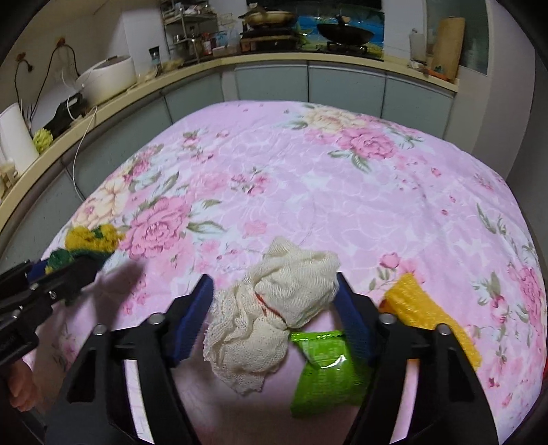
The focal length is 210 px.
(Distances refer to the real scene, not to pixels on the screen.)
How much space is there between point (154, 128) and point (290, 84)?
0.643 m

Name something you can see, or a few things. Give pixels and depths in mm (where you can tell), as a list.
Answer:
- bench (308, 178): 204 mm
- mesh rag (274, 308)

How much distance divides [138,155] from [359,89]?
93.3 cm

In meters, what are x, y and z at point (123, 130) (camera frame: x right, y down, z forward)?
(-0.431, -0.273, 0.455)

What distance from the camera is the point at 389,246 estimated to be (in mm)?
147

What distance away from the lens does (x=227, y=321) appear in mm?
88

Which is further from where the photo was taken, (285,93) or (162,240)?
(285,93)

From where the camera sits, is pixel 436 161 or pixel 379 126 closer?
pixel 436 161

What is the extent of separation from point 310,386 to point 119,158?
0.660m

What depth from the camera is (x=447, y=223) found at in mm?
153

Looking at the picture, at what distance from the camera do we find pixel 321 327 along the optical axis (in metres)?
0.114

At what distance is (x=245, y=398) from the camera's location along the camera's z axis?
8.7cm

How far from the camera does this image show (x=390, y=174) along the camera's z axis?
20.2 centimetres

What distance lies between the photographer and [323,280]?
0.095 m

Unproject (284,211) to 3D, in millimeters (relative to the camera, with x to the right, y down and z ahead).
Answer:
(11, -12, 179)

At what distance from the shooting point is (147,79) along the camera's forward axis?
28.05 inches

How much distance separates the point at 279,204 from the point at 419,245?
12.7 cm

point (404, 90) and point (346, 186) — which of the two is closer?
point (346, 186)
